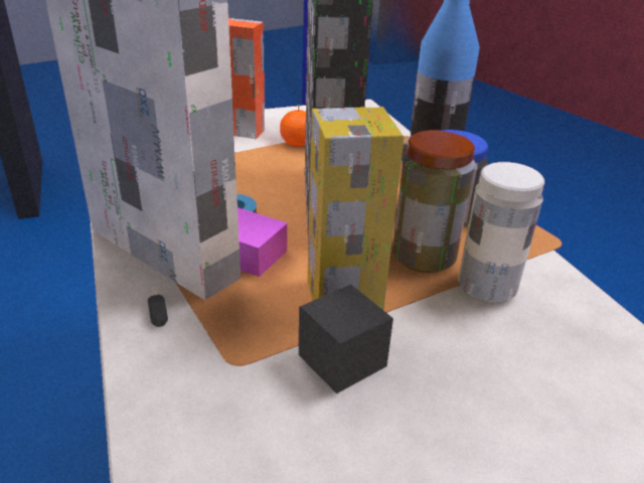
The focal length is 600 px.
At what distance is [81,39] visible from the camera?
22.34 inches

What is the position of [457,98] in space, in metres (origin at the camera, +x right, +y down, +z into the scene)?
(0.179, -0.190, 0.793)

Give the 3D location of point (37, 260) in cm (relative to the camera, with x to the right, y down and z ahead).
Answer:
(-86.0, 5.6, 180.9)

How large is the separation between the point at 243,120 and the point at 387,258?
19.11 inches

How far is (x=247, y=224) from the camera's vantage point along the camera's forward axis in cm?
67.3

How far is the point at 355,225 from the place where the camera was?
54.1 cm

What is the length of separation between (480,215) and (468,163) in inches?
2.31

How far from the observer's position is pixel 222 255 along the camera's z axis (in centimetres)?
61.2

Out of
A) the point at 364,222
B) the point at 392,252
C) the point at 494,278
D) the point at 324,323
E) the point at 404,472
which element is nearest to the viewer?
the point at 404,472

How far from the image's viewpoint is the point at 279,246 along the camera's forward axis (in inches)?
26.67

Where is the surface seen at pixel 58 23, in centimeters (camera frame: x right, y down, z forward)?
(-25.6, -21.2, 58.1)

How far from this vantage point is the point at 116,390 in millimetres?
513

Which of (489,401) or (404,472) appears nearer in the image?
(404,472)

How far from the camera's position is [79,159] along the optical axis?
0.67m

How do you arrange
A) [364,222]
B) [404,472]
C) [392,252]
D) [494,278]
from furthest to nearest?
1. [392,252]
2. [494,278]
3. [364,222]
4. [404,472]

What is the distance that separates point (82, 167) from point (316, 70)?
11.41 inches

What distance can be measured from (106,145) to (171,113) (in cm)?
13.3

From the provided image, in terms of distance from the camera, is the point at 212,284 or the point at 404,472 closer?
the point at 404,472

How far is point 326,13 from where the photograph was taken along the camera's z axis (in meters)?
0.56

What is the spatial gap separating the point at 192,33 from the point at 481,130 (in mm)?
2504

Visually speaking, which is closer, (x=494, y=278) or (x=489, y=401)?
(x=489, y=401)

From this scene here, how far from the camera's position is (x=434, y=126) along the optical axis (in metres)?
0.81

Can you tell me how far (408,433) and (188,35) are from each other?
0.37 m
